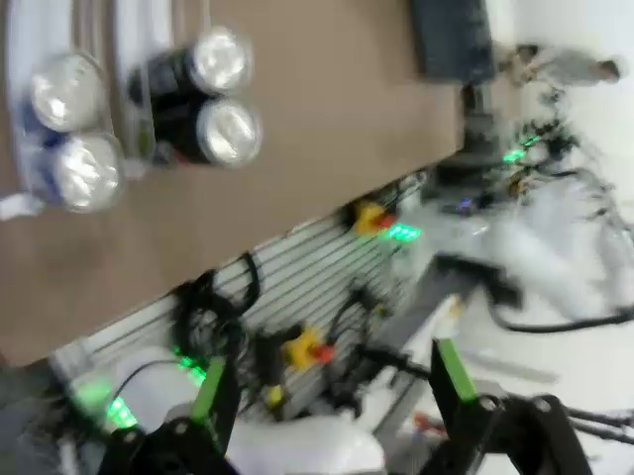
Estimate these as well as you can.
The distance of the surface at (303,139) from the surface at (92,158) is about 14.7 inches.
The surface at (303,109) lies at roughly 20.0 inches from the camera.
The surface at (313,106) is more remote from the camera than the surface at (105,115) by 9.1 inches.
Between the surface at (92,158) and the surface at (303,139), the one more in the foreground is the surface at (92,158).
